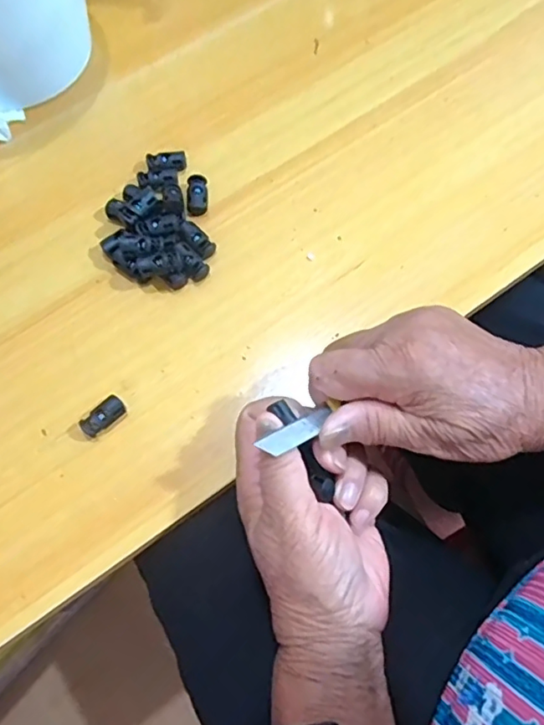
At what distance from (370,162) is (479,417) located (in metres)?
0.213

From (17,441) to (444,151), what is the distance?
344 mm

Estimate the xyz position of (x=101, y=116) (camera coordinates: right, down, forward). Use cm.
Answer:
(-12.5, -18.0, 40.8)

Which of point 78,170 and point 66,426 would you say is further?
point 78,170

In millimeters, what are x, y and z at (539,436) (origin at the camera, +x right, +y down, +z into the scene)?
(130, 36, 270)

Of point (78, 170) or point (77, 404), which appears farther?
point (78, 170)

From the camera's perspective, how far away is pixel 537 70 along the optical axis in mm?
419

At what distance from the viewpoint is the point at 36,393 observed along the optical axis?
342mm

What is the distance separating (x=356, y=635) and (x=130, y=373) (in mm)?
195

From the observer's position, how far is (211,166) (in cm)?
38.9

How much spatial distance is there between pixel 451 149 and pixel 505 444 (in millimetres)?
229

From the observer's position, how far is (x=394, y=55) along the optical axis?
418mm

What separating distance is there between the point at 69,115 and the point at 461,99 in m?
0.288

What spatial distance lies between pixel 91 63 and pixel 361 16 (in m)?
0.211

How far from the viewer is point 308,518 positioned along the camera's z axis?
25.5 centimetres

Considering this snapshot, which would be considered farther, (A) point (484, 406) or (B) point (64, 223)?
(B) point (64, 223)

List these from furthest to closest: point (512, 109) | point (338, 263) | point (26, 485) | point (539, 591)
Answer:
point (512, 109), point (338, 263), point (26, 485), point (539, 591)

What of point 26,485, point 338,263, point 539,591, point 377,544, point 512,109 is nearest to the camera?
point 539,591

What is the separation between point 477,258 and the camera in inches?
14.40

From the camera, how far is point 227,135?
1.304 feet

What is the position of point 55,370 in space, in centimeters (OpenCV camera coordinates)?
(-13.6, 0.5, 34.8)

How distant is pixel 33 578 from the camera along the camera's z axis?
1.002 feet

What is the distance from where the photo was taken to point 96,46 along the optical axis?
0.431 meters
